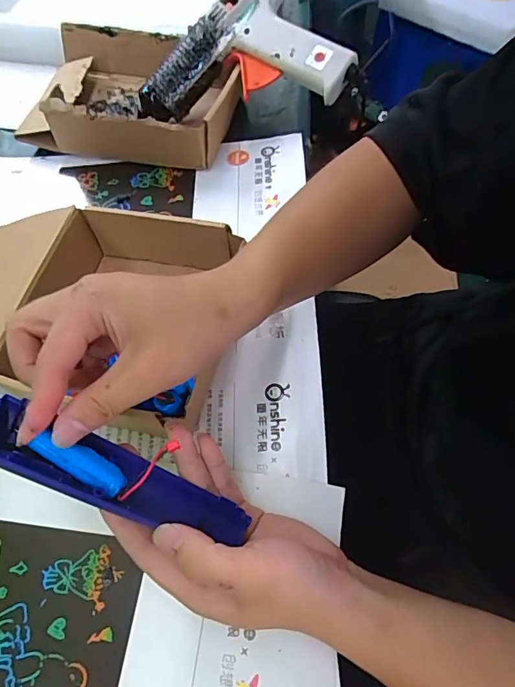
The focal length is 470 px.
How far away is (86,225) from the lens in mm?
411

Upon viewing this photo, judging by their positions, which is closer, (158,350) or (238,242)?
(158,350)

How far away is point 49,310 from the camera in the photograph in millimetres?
249

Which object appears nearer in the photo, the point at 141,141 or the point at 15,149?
the point at 141,141

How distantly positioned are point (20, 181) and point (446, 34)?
82.1 cm

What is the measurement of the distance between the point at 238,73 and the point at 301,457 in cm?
37.4

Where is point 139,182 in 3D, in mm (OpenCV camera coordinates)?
(-118, -159, 483)

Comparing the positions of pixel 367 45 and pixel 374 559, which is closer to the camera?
pixel 374 559

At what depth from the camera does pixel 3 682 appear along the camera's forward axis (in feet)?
0.880

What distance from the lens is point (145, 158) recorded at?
483 mm

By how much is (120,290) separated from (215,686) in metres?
0.230

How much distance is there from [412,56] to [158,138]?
0.748m

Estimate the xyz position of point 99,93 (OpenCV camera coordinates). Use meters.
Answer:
(-0.176, -0.275, 0.543)

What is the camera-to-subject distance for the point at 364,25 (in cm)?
130.4

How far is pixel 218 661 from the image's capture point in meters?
0.267

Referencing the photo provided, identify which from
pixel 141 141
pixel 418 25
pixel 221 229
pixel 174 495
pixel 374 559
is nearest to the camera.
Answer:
pixel 174 495

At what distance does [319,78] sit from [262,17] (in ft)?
0.281

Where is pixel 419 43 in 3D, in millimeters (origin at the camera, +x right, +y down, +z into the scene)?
(310, -570, 952)

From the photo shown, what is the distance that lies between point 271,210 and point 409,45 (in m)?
0.718

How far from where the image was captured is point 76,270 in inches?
16.93

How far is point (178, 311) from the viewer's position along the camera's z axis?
0.777ft

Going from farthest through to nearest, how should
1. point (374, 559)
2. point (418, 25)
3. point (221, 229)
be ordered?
point (418, 25)
point (374, 559)
point (221, 229)

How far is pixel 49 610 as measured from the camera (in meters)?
0.288
